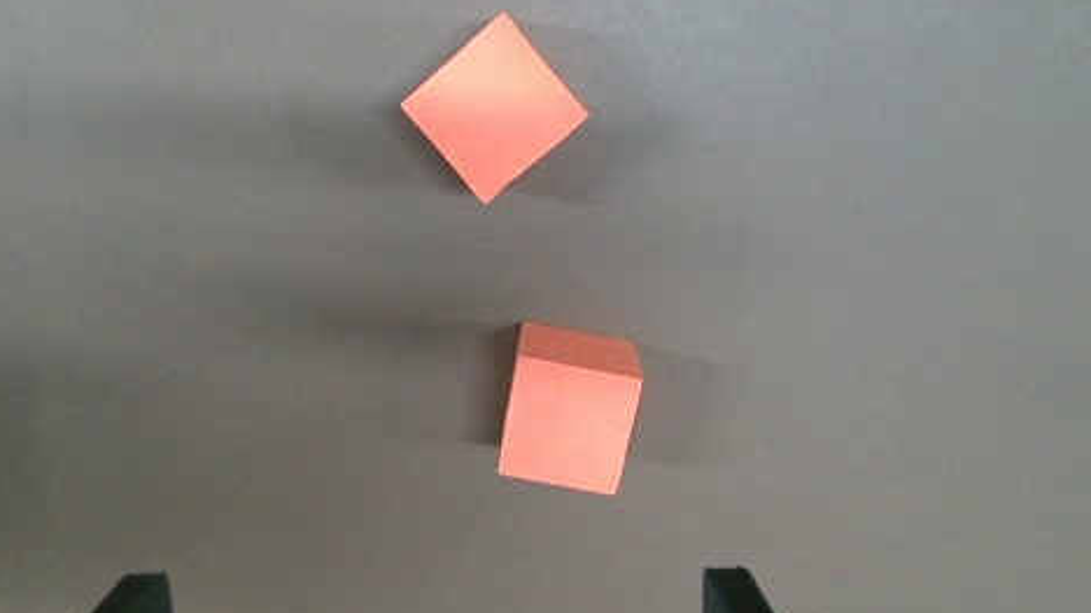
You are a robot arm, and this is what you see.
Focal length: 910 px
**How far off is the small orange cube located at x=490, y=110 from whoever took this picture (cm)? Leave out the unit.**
39.9

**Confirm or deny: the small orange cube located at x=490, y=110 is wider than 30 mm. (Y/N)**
Y

